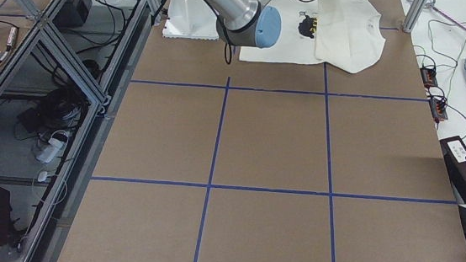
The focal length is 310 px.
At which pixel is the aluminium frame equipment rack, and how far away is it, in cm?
(66, 71), 181.6 cm
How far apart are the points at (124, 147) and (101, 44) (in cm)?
165.6
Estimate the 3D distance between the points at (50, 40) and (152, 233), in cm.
127.2
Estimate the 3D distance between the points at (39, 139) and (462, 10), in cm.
260.3
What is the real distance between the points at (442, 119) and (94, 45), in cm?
242.4
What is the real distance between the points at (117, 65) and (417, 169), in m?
2.156
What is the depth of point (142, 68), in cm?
131.2
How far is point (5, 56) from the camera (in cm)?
138.3
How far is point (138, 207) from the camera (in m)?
0.986
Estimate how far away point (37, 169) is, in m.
1.832
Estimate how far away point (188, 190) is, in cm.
101.9
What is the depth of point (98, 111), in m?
2.114
